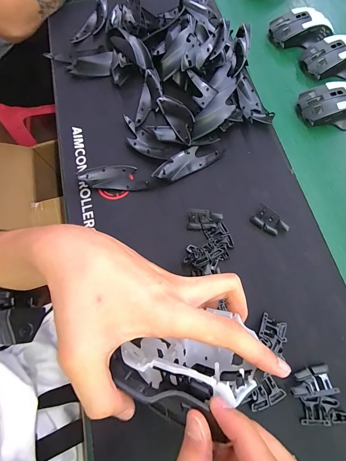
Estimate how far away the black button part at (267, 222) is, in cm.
33.2
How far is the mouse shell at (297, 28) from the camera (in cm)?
46.9
